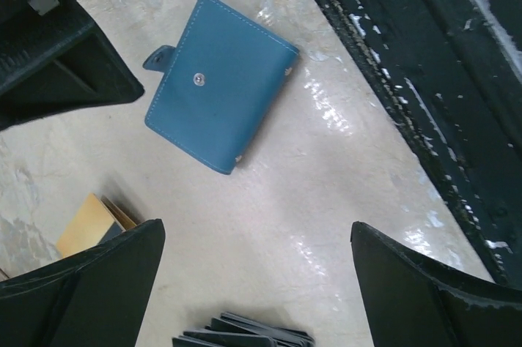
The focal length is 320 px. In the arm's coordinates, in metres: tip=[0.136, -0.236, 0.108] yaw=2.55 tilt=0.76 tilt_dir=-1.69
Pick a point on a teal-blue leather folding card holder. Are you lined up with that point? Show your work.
Teal-blue leather folding card holder: pixel (226, 69)
Spot straight below the gripper: (314, 188)
Error right in the image ≈ -0.056 m
Error up in the image ≈ 0.084 m
Image right, in the arm's axes = (cos(yaw), sin(yaw)) = (cos(2.55), sin(2.55)) = (-0.830, 0.558)
Image up, in the arm's axes = (-sin(yaw), cos(yaw)) = (-0.558, -0.830)
Move = error right × image right + error up × image up = -0.056 × (-0.830, 0.558) + 0.084 × (-0.558, -0.830) = (0.000, -0.101) m
Goal = tip + move = (0.136, -0.236) + (0.000, -0.101) = (0.136, -0.337) m
Length of the move = √(0.000² + (-0.101)²) = 0.101 m
Lined up (within 0.02 m)? 0.101 ≥ 0.02, so no
